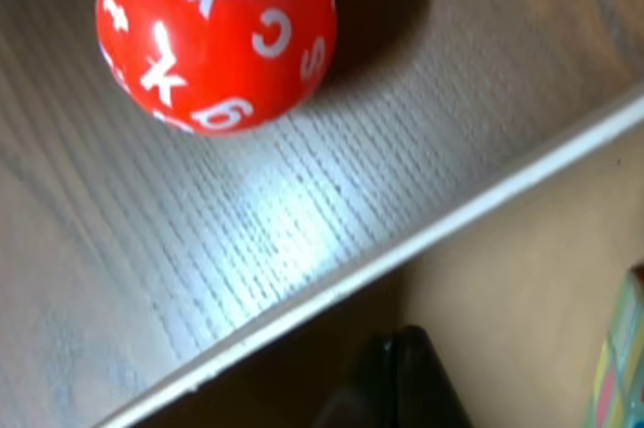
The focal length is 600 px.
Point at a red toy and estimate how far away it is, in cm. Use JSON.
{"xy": [216, 4], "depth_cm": 14.0}
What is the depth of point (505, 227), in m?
0.179
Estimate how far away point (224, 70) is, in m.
0.142
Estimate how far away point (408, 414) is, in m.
0.068
